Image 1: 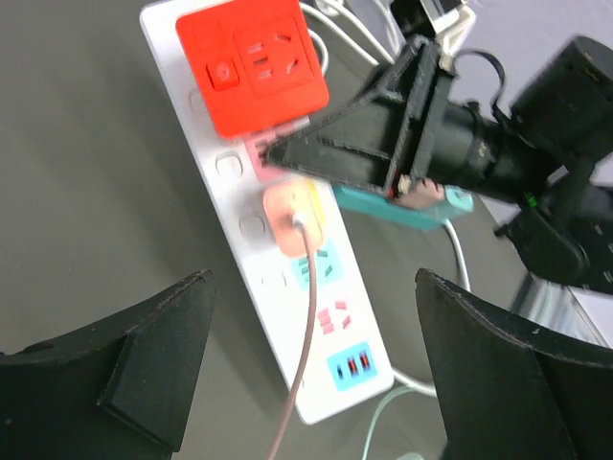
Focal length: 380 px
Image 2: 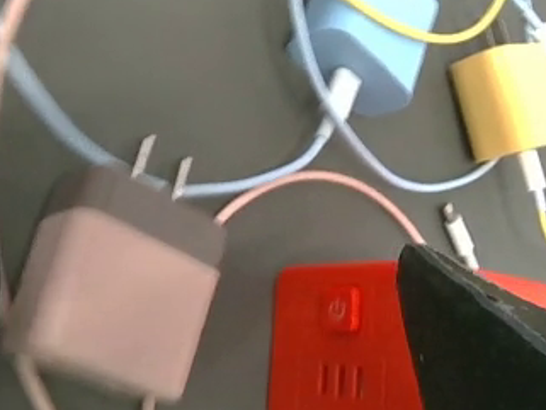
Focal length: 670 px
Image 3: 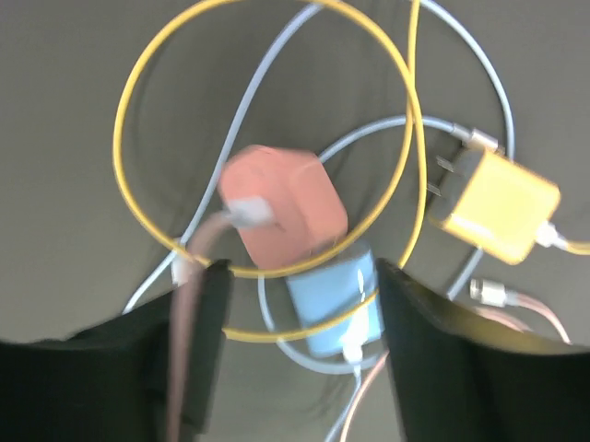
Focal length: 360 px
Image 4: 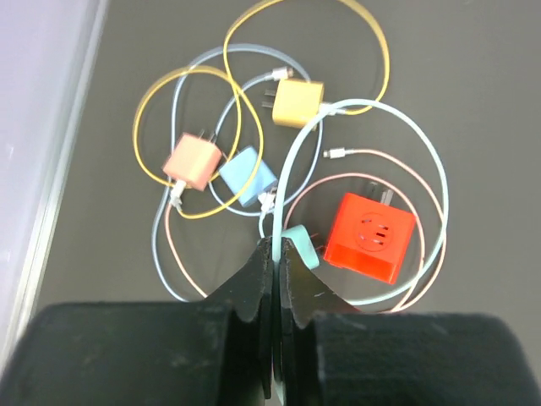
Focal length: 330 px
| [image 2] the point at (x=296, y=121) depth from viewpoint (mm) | 220 |
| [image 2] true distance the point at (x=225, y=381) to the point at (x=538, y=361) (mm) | 113 |
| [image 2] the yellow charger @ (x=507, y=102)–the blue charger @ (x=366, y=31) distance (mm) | 84 |
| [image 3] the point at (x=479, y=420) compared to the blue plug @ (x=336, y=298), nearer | point at (x=479, y=420) |
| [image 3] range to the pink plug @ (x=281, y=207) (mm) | 147 |
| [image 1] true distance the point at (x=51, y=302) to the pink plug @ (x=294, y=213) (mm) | 175 |
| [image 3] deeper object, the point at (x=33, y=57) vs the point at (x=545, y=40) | point at (x=545, y=40) |
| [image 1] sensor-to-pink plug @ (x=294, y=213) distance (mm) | 218 |
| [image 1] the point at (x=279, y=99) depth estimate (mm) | 179 |
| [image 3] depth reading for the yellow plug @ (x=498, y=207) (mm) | 164 |
